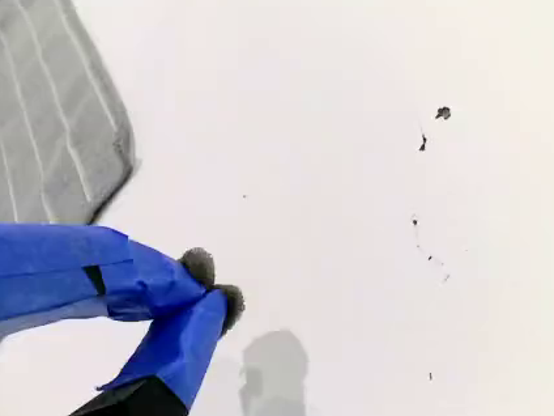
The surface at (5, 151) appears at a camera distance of 14.2 in.
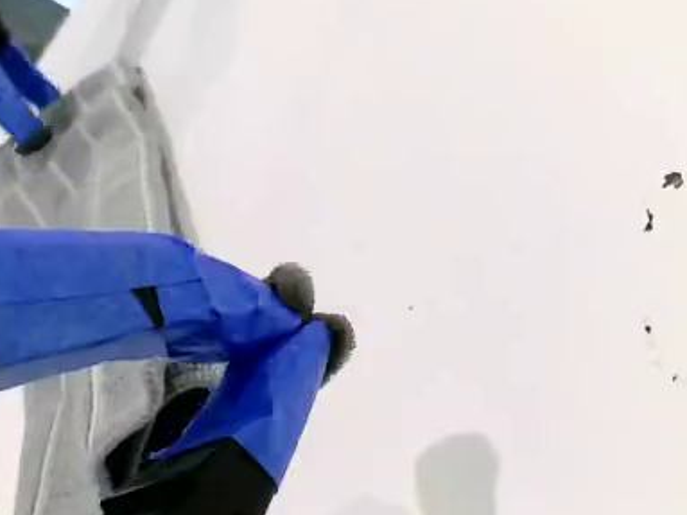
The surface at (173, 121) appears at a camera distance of 15.7 in.
